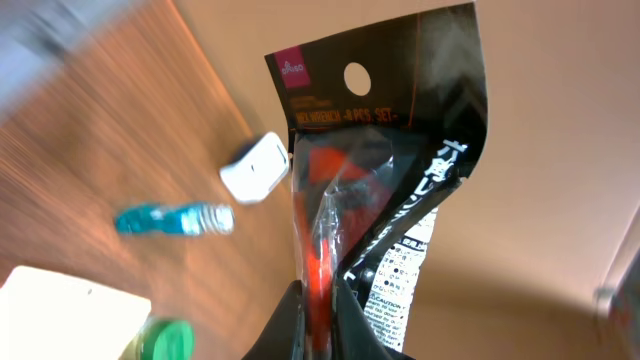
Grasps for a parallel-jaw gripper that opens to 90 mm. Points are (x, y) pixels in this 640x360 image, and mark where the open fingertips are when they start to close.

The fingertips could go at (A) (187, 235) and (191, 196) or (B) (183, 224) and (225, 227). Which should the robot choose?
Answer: B

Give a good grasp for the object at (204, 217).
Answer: [[198, 238], [207, 196]]

